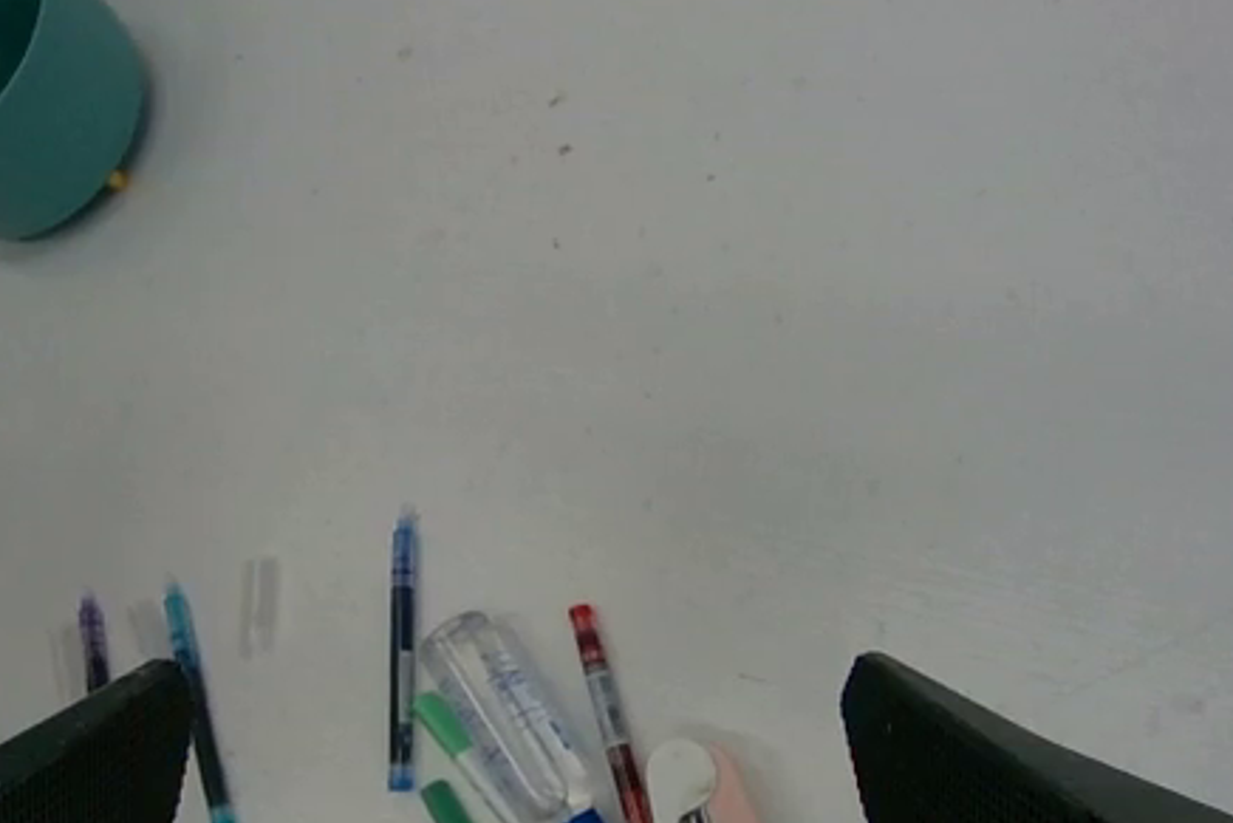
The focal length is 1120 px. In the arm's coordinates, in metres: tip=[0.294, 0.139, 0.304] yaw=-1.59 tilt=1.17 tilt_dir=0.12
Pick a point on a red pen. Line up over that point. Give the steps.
Red pen: pixel (626, 779)
Spot straight below the gripper: (781, 757)
Error right in the picture ≈ -0.058 m
Error up in the picture ≈ -0.007 m
Picture right, in the arm's axes = (cos(yaw), sin(yaw)) = (cos(-1.59), sin(-1.59)) = (-0.019, -1.000)
Picture up, in the arm's axes = (-sin(yaw), cos(yaw)) = (1.000, -0.019)
Move = error right * picture right + error up * picture up = -0.058 * (-0.019, -1.000) + (-0.007) * (1.000, -0.019) = (-0.006, 0.058) m
New position = tip + move = (0.294, 0.139) + (-0.006, 0.058) = (0.288, 0.197) m
Length of the move = sqrt((-0.006)^2 + 0.058^2) = 0.058 m
Lined up to begin with (within 0.02 m)? 0.058 >= 0.02, so no
